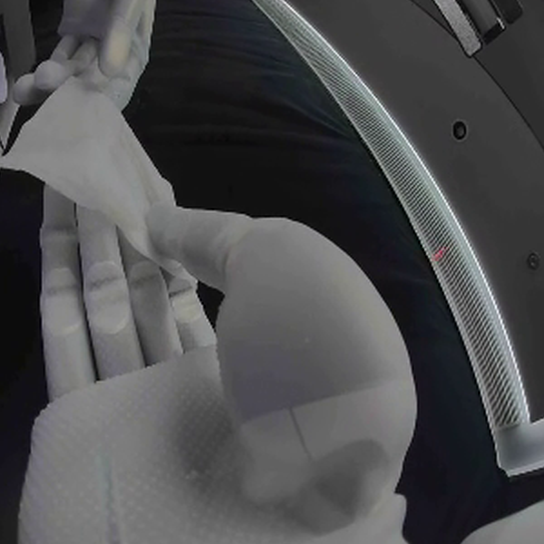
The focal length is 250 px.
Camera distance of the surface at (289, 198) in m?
0.96 meters.
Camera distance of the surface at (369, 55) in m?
1.40 meters.
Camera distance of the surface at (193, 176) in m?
0.78 meters.
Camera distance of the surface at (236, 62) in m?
1.24 meters.
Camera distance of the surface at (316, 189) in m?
1.06 meters.
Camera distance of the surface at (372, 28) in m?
1.34 meters.
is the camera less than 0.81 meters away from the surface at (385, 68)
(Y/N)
N.
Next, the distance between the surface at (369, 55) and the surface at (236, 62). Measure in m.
0.96 meters.
